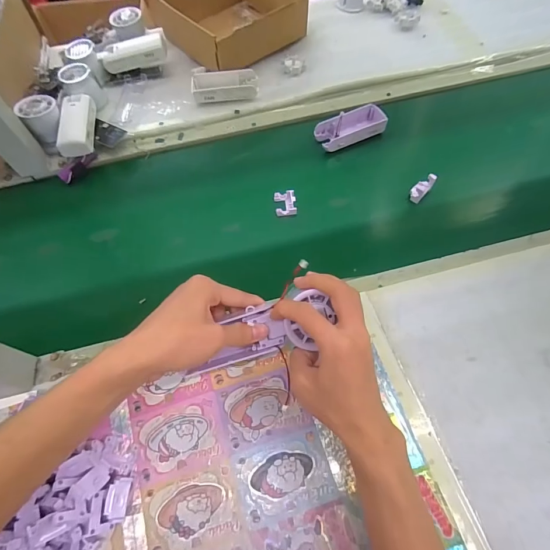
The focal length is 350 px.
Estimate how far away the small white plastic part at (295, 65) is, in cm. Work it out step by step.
Edge pixels: (283, 66), (305, 66)
True size ≈ 3.9 cm
Apparent size = 305 − 283 = 22 px
Distance = focal length × true size / apparent size = 350 × 3.9 / 22 = 62.0 cm
